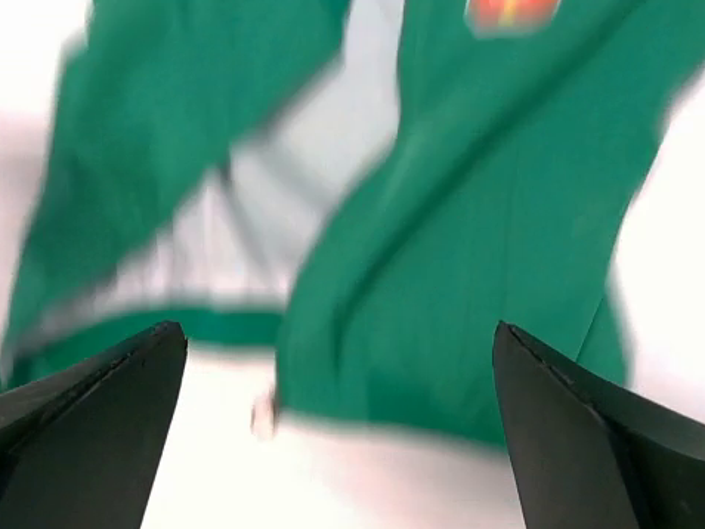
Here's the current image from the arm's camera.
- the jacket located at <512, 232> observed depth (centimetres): 33.0
